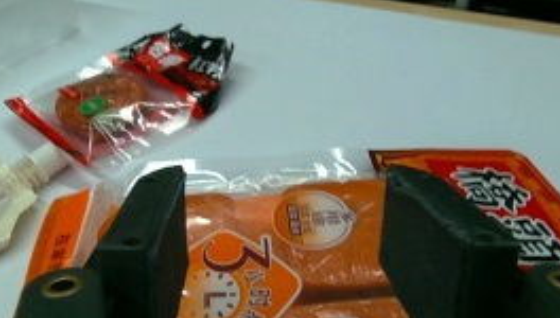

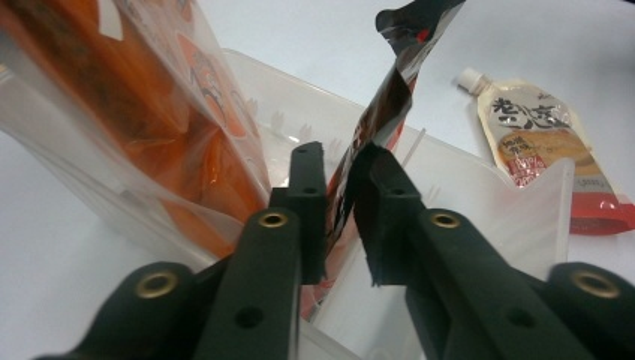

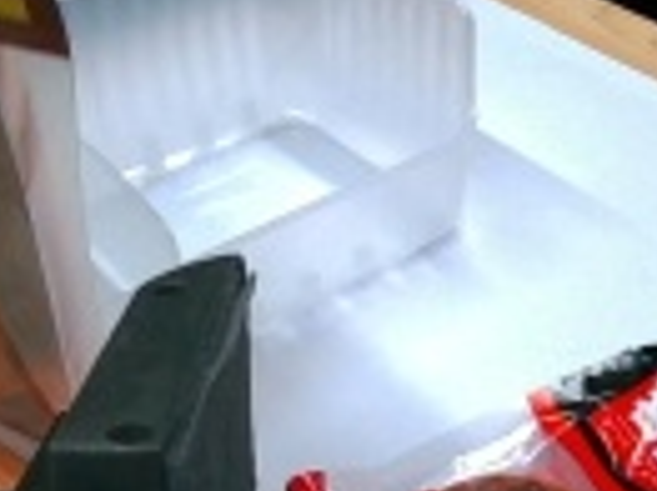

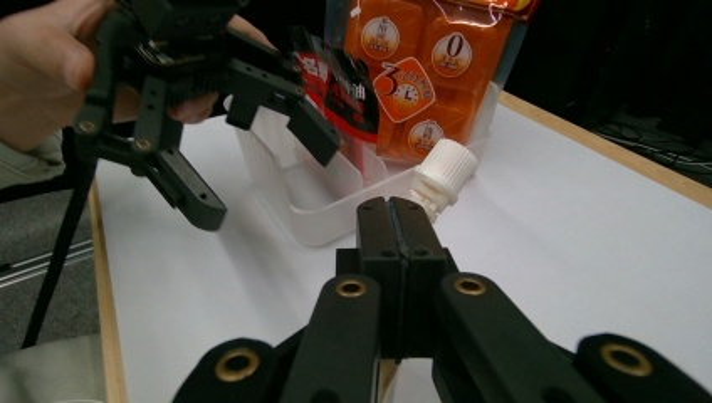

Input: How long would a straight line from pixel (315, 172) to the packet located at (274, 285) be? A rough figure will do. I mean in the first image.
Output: 8 cm
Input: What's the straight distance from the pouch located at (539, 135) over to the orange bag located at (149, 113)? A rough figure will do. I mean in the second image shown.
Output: 28 cm
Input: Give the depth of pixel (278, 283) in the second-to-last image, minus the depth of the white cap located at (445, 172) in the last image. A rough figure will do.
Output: 28 cm
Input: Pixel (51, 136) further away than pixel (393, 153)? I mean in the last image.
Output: no
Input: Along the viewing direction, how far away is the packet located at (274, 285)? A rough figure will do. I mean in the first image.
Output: 18 cm
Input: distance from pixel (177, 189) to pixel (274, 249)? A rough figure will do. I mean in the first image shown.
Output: 11 cm
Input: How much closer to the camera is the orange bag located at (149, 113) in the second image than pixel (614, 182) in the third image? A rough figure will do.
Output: 38 cm
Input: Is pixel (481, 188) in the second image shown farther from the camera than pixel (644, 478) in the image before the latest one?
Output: no
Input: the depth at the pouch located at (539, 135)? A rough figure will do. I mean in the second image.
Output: 26 cm
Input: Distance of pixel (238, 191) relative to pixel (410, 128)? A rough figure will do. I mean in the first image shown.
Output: 13 cm
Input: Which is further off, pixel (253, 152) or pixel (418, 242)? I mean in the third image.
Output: pixel (253, 152)
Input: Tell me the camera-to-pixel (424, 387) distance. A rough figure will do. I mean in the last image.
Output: 22 cm
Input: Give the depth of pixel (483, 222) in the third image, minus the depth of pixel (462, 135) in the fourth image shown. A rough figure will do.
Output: 9 cm
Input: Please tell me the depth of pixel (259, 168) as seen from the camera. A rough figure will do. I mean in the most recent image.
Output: 32 cm
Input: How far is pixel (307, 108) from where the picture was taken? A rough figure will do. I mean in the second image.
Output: 23 cm
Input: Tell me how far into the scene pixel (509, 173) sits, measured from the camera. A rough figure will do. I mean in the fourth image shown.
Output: 39 cm
